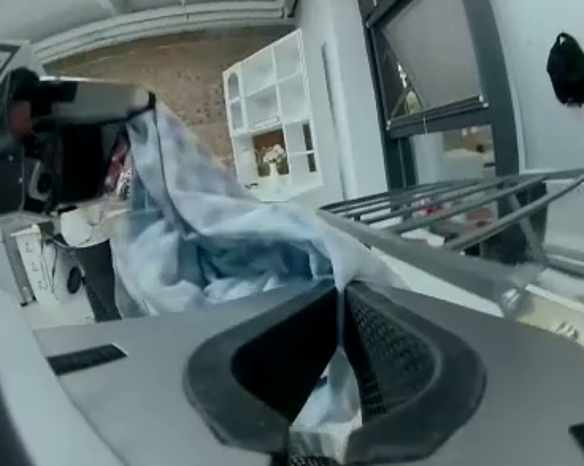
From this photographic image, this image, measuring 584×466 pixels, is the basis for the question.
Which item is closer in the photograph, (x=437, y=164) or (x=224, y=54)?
(x=437, y=164)

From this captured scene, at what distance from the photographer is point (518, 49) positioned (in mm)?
467

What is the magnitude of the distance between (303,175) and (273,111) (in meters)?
0.68

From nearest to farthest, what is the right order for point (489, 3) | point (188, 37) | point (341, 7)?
point (489, 3) → point (341, 7) → point (188, 37)

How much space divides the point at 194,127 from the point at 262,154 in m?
0.81

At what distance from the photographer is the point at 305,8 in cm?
159.1

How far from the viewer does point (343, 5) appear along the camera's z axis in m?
1.17

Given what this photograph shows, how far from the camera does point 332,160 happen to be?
1690 mm

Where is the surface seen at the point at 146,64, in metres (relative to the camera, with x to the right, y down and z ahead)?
(-1.639, -1.626, 2.010)

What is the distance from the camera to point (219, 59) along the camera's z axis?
211.5 centimetres

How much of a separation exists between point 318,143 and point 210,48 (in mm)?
1779

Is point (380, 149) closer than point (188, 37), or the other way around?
point (380, 149)

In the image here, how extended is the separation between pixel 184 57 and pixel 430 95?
8.043 feet

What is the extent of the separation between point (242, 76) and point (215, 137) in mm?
742

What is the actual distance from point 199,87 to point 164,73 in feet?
1.38

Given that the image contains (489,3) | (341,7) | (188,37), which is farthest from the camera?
(188,37)

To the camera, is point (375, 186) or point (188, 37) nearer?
point (375, 186)

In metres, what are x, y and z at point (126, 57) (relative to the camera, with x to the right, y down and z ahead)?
(-1.897, -1.682, 1.949)

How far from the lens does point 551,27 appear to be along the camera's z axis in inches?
12.03

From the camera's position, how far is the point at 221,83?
219.9 cm

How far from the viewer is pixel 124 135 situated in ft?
0.61

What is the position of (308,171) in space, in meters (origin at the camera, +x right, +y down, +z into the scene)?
(0.126, -0.486, 1.897)

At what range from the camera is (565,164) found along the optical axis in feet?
1.62
